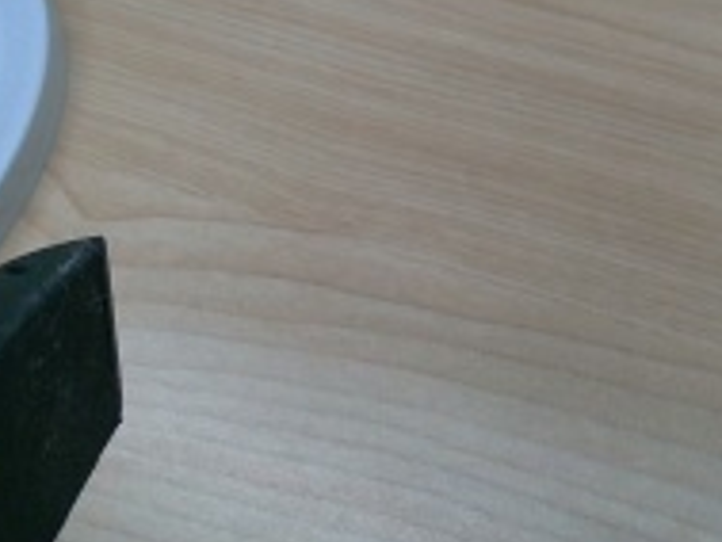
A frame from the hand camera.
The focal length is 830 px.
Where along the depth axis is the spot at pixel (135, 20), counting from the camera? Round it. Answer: Estimated at 24 centimeters.
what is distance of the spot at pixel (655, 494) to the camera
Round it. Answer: Depth: 16 centimeters.
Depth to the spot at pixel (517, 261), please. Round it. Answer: Roughly 19 centimeters.
